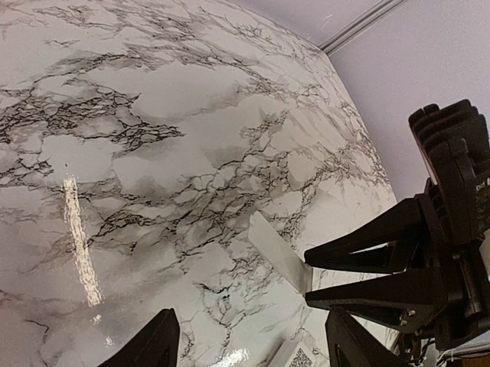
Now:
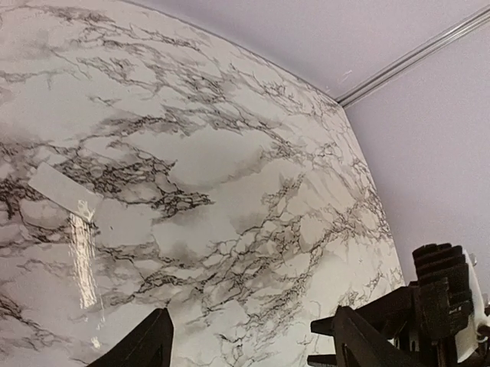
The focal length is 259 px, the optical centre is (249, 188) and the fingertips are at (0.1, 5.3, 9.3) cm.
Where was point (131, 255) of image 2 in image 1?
[88, 194]
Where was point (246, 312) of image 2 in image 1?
[231, 256]
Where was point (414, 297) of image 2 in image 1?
[422, 206]
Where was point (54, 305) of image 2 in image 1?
[2, 257]
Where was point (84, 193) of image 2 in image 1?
[37, 132]
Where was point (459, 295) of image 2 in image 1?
[485, 164]
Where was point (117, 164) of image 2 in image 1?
[73, 100]
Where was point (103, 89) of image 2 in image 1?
[60, 32]
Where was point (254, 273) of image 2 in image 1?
[237, 211]
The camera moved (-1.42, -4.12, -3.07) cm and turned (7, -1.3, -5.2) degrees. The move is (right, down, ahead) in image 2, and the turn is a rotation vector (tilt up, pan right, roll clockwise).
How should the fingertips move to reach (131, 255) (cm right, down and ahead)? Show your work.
Same point in image 1: (88, 194)
Lens distortion: too large to triangulate
Estimated depth ≈ 18.9 cm
Right of the camera ≈ -9.5 cm
Down from the camera ≈ 5.4 cm
Offset = (right, down, depth) - fingertips = (-9.5, 5.4, 18.9) - (0.1, 5.3, 9.3) = (-9.6, 0.1, 9.6) cm
Between the fingers? no
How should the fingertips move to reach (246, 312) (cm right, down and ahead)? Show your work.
Same point in image 1: (231, 256)
Lens distortion: too large to triangulate
Estimated depth ≈ 24.0 cm
Right of the camera ≈ -0.3 cm
Down from the camera ≈ 12.4 cm
Offset = (right, down, depth) - fingertips = (-0.3, 12.4, 24.0) - (0.1, 5.3, 9.3) = (-0.4, 7.1, 14.7) cm
Between the fingers? no
